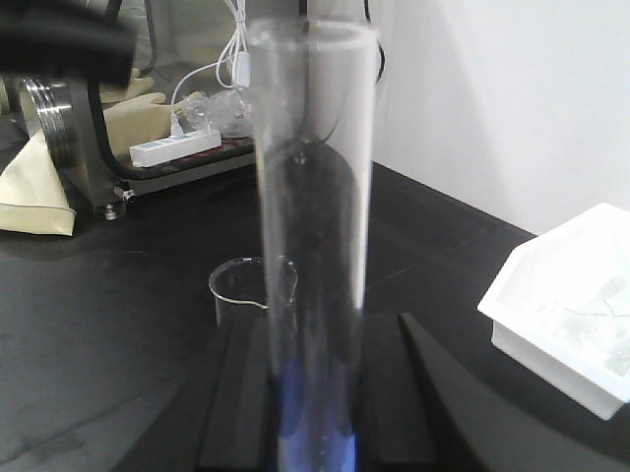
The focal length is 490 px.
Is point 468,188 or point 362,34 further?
point 468,188

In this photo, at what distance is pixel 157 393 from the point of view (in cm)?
50.2

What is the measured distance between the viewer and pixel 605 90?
63.5 centimetres

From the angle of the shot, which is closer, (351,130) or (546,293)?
(351,130)

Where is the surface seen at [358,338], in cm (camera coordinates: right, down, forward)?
(0.9, 2.3, 9.4)

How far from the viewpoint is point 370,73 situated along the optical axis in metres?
0.075

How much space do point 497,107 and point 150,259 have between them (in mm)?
582

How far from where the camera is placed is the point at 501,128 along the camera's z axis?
2.526 feet

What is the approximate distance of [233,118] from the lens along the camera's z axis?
2.911ft

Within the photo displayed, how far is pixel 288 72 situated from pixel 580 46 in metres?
0.705

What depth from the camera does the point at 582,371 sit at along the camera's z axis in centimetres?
44.9

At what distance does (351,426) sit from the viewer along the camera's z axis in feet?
0.310

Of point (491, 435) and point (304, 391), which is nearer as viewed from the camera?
point (491, 435)

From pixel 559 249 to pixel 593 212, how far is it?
0.108m

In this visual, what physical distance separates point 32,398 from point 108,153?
0.377 m

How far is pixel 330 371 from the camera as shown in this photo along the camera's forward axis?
92 millimetres

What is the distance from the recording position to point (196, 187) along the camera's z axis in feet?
3.107

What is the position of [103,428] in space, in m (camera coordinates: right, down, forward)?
(-0.199, 0.197, 0.465)

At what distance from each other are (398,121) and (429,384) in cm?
90.2

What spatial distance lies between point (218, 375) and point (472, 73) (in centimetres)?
79.6

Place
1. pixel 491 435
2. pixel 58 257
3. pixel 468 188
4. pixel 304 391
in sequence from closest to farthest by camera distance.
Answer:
pixel 491 435, pixel 304 391, pixel 58 257, pixel 468 188

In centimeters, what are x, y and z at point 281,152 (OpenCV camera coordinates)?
(-0.5, -1.1, 8.1)

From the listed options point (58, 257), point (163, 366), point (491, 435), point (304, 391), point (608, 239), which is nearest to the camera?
point (491, 435)
